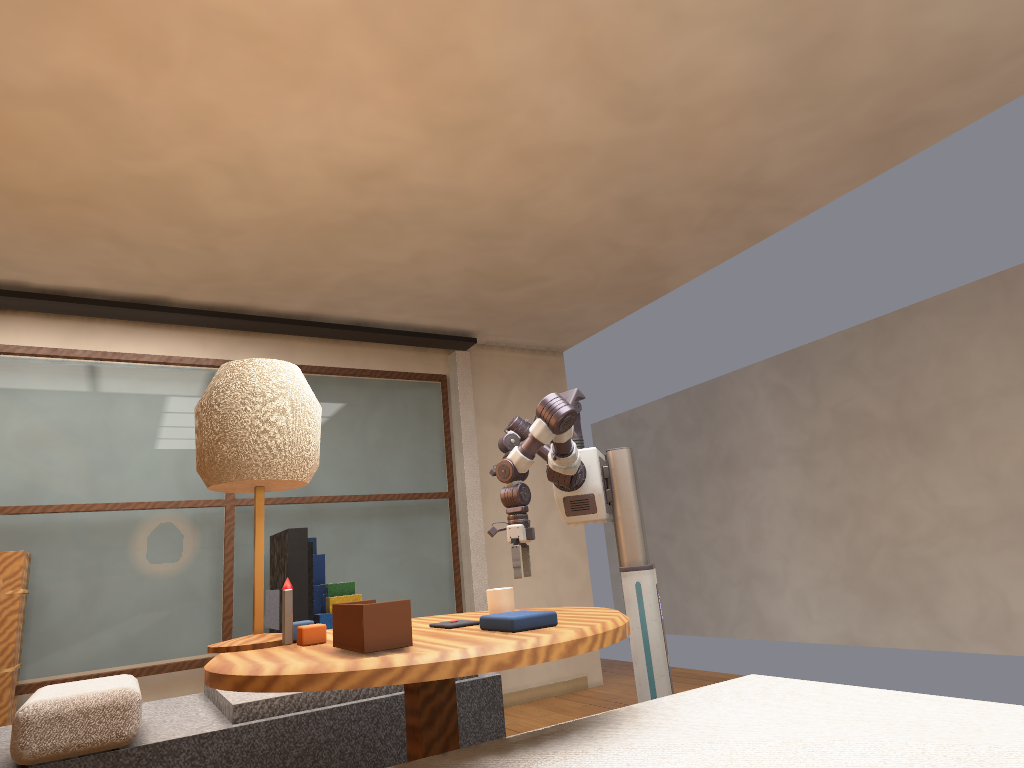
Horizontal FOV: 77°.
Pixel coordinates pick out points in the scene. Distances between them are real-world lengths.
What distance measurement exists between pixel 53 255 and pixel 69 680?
2156 millimetres

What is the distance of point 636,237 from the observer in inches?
146.60

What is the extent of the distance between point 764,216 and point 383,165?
6.989 feet

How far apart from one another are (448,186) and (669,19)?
1227mm

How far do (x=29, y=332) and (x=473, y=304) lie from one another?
8.621 ft

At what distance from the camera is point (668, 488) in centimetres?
759.5

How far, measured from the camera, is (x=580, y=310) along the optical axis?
4750 mm

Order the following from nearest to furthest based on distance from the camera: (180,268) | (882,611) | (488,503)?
1. (180,268)
2. (488,503)
3. (882,611)

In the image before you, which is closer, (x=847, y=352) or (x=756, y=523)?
(x=847, y=352)

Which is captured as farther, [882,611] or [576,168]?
[882,611]

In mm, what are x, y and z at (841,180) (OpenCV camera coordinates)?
(1697, -1048, 3330)

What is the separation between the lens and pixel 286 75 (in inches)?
90.06

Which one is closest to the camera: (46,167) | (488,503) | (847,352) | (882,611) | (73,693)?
(73,693)

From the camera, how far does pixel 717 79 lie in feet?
8.253

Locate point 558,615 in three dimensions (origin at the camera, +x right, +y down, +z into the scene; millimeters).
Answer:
(123, 613, 1711)

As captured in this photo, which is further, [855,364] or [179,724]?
[855,364]

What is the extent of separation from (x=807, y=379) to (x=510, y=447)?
15.127ft

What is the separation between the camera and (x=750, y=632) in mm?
6502

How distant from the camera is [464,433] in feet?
15.523

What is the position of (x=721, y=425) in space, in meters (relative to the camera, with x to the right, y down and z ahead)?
(2.258, 0.447, 6.967)

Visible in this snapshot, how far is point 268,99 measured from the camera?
239.2 centimetres

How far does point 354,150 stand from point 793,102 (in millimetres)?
1847

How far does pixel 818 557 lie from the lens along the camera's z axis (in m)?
5.912
